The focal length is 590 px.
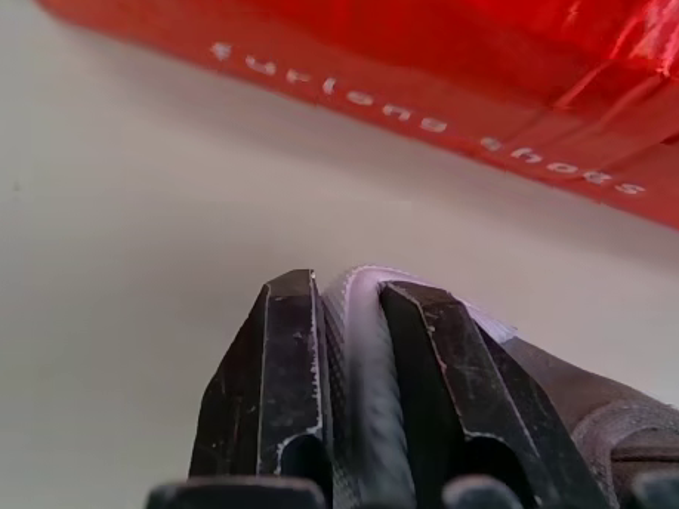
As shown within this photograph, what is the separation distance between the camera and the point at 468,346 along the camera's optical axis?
7.5 cm

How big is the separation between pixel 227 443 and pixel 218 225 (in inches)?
3.32

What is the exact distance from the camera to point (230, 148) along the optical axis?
0.472 feet

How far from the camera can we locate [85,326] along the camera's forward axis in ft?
0.429

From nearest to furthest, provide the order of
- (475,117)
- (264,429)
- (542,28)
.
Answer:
(264,429) → (542,28) → (475,117)

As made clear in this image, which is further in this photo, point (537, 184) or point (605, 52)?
point (537, 184)

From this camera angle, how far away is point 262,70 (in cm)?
13.6

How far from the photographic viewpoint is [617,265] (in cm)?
15.8

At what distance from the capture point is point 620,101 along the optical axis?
107 millimetres

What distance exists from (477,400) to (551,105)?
2.77 inches

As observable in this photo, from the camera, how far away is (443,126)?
13.8 cm

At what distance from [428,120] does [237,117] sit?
0.047 m

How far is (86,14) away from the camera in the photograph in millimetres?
133

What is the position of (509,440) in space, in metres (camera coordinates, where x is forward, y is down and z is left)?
(0.062, 0.020, -0.018)

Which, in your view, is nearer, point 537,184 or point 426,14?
point 426,14

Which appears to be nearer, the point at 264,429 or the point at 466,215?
the point at 264,429

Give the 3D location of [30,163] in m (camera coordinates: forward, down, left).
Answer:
(0.136, -0.022, 0.074)

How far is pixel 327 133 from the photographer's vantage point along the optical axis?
0.490 ft

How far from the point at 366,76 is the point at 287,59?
0.058ft

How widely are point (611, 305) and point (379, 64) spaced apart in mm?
89

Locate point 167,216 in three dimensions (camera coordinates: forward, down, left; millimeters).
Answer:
(138, -9, 41)

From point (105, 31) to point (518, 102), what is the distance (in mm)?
98

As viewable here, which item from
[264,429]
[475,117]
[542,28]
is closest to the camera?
[264,429]
